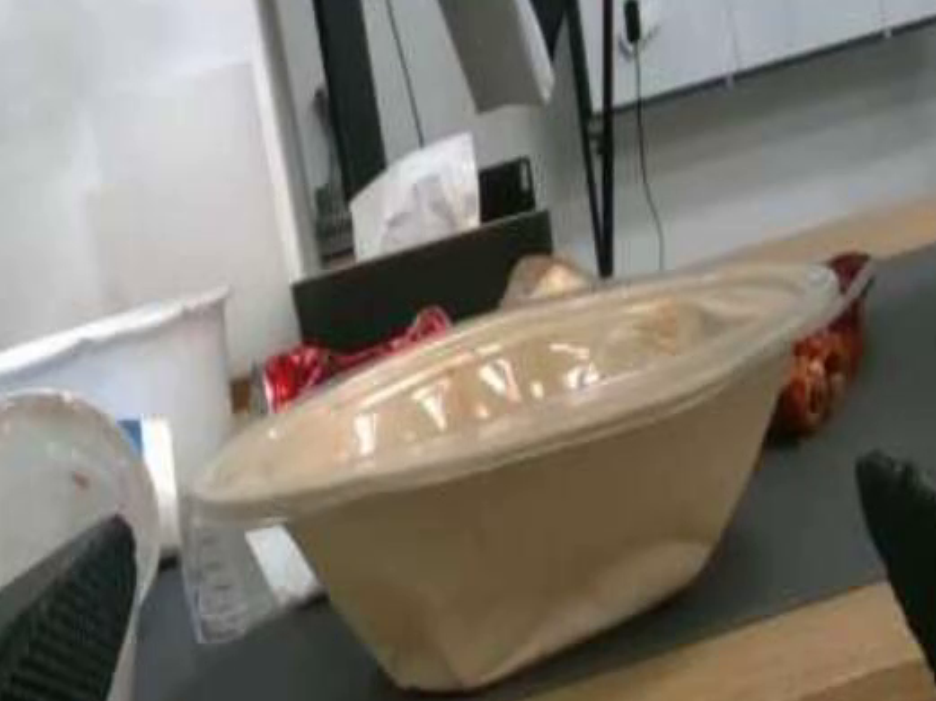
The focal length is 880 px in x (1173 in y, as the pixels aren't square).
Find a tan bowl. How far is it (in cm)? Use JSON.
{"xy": [516, 484], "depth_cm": 22.4}
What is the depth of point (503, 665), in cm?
25.7
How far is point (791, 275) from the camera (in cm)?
29.6
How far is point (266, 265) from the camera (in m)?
0.81
